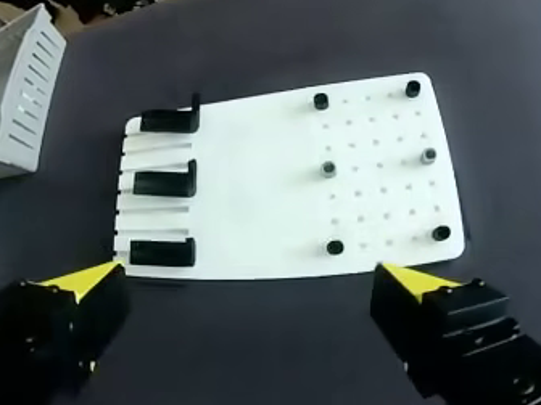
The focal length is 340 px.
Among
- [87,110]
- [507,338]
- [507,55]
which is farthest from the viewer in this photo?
[87,110]

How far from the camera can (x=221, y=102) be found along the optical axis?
12.20 inches

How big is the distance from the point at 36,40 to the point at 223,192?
0.344 metres

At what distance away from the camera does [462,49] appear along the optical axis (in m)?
0.263

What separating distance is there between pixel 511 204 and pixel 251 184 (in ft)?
0.713

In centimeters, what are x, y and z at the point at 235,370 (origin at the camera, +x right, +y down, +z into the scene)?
(-2.6, 13.8, 25.1)

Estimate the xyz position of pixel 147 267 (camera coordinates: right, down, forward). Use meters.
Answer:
(-0.107, 0.060, 0.284)

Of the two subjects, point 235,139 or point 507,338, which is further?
point 235,139

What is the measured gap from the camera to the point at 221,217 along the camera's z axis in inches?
10.99

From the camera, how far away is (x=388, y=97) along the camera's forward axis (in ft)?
0.874

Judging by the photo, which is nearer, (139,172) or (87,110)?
(139,172)

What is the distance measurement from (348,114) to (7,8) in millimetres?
3231

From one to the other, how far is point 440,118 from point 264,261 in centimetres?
18.4

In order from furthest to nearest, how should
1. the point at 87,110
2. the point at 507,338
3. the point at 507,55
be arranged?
the point at 87,110 → the point at 507,55 → the point at 507,338

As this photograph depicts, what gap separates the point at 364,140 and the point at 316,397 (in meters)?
0.209

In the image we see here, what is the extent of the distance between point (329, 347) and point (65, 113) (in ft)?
1.292

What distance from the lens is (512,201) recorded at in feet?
0.743

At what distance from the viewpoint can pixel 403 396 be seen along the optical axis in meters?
0.217

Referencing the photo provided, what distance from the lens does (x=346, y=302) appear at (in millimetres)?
245

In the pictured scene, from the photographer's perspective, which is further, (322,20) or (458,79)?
(322,20)

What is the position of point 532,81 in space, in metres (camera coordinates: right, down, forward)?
(0.252, -0.103, 0.238)

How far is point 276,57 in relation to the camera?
1.006ft

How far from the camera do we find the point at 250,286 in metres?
0.264
